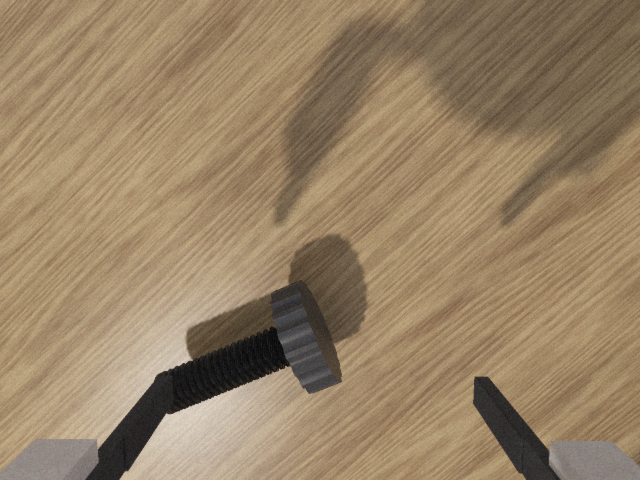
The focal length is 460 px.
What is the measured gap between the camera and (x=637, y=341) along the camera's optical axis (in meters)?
0.23

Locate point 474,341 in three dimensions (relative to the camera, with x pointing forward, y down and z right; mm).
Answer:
(228, 51, 77)

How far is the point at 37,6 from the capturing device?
0.21m

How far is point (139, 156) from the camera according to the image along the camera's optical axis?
21.7cm

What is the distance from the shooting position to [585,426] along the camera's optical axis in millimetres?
234

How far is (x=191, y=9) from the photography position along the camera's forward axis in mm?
206

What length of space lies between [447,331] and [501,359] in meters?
0.03

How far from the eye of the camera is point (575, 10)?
0.20 m

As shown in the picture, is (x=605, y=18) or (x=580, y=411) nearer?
(x=605, y=18)

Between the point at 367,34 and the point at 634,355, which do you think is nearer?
the point at 367,34

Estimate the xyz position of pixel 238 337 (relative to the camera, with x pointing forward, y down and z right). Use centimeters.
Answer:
(23.0, 4.9, -4.1)

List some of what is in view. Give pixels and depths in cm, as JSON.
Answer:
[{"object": "bolt", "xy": [265, 353], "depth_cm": 19.7}]

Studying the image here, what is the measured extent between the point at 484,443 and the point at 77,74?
269 mm

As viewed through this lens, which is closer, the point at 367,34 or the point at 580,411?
the point at 367,34

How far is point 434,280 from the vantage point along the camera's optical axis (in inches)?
8.81

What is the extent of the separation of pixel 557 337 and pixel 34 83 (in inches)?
10.97

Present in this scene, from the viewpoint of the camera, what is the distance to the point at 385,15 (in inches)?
8.09

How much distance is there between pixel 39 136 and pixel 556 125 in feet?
0.79
